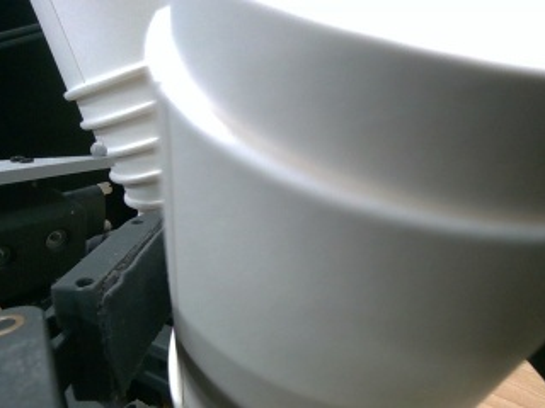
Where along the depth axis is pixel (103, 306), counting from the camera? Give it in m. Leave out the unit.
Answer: 0.065
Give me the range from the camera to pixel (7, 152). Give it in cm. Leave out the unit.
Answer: 120.1
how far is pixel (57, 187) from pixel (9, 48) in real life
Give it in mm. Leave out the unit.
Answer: 1288
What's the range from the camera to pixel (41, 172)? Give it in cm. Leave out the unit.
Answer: 14.1
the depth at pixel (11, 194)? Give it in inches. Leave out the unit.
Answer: 5.6
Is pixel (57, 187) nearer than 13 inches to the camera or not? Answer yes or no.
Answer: yes
